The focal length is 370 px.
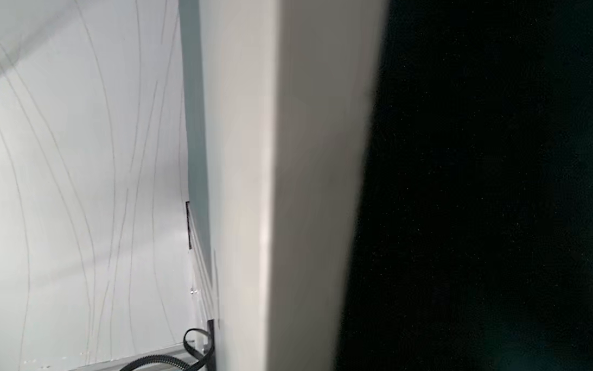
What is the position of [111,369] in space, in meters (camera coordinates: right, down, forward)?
(-0.322, 0.299, 0.577)

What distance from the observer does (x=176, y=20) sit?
429 millimetres

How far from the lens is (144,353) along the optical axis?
610mm

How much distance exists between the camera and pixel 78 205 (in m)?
0.461

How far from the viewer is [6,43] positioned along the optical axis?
36.3cm

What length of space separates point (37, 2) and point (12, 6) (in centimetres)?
2.6

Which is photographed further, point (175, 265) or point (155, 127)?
point (175, 265)

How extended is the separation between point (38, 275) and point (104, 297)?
0.330ft

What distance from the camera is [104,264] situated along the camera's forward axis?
50.9 centimetres

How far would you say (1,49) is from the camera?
0.364 metres

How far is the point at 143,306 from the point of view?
56.7cm

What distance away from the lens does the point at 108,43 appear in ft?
1.336

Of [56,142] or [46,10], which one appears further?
[56,142]

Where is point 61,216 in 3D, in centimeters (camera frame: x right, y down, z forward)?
(-32.2, 3.9, 45.6)

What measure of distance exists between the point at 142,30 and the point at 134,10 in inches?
0.82

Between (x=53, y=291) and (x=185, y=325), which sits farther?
(x=185, y=325)

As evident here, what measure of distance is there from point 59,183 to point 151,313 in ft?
0.838
